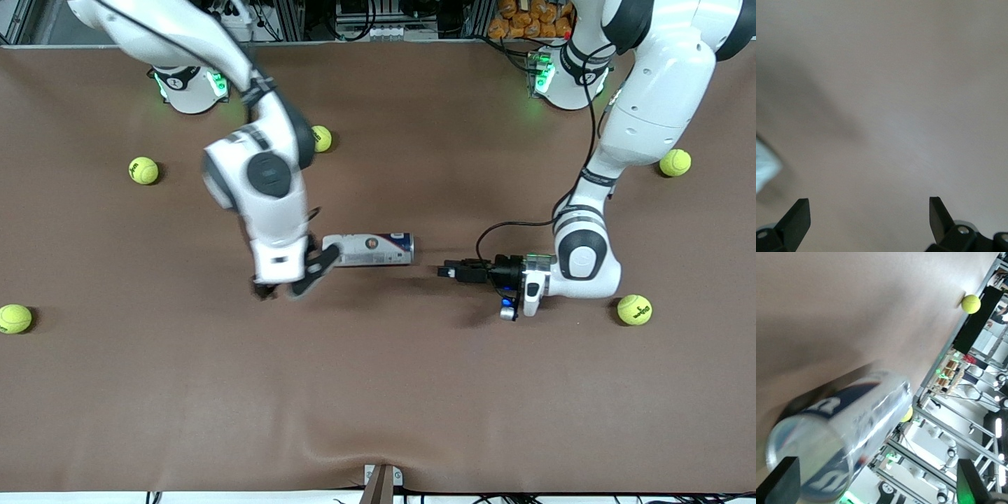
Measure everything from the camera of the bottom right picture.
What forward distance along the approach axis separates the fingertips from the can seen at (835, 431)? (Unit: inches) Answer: 1.8 inches.
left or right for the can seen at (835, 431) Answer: Left for the can seen at (835, 431).
